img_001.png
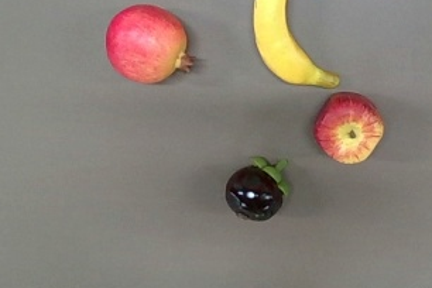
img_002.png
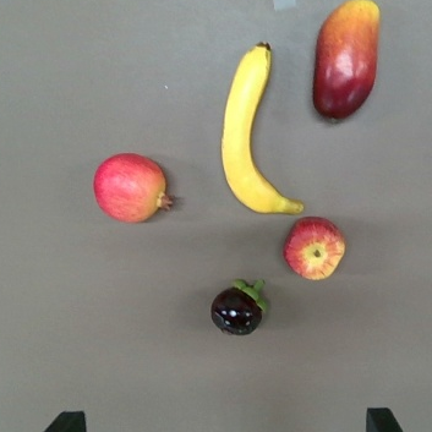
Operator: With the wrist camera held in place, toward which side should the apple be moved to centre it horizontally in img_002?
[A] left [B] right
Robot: [A]
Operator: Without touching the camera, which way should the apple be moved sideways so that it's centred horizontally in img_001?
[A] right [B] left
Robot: [B]
